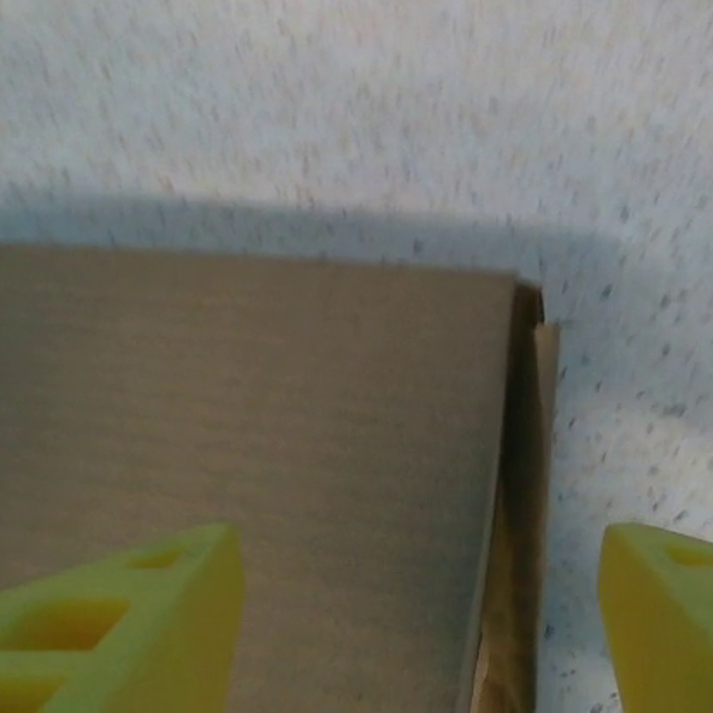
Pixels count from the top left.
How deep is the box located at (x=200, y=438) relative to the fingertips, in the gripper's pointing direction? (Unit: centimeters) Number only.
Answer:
7.8
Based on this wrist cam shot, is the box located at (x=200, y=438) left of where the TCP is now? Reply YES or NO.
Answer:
YES
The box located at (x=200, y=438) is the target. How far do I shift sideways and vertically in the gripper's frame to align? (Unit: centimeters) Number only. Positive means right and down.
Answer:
[-5.8, 3.9]
